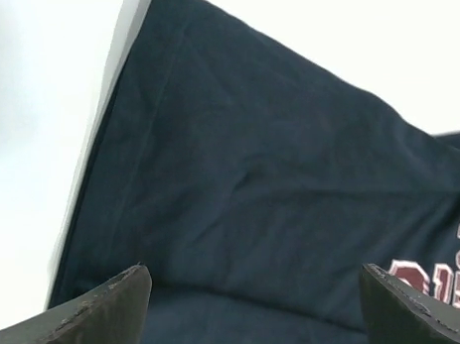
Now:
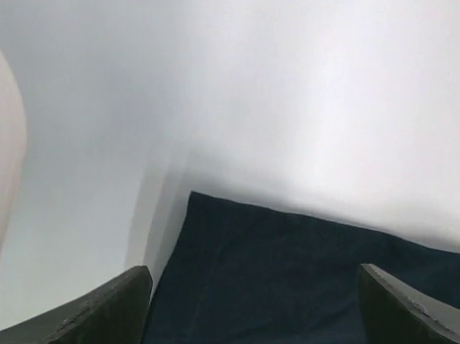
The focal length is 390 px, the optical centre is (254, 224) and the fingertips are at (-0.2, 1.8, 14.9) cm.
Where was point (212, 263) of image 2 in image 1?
[172, 55]
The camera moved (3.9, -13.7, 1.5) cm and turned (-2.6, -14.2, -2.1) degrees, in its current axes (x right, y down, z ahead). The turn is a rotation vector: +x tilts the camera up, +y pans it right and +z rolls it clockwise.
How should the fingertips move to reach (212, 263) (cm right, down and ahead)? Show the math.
In image 1: (172, 55)
Lens distortion: small
With the camera's turn undone = (172, 55) rotated by (2.6, 14.2, 2.1) degrees = (276, 36)
Disparity in y = 36 - 263 = -227 px
Pixels from centre = 36 - 224 = -188 px
Depth = (focal length × move down - pixels from centre × move ahead) / disparity = (390 × (-13.7) - (-188) × 1.5) / (-227) = (-5343 - (-282)) / (-227) = -5061 / (-227) = 22.3 cm
Right of the camera = (x - centre x) × depth / focal length = (212 - 254) × 22.3 / 390 = -2.4 cm
Down from the camera = (y - centre y) × depth / focal length = (263 - 224) × 22.3 / 390 = 2.2 cm
Offset = (right, down, depth) - fingertips = (-2.4, 2.2, 22.3) - (-0.2, 1.8, 14.9) = (-2.2, 0.4, 7.4) cm
Between the fingers? no
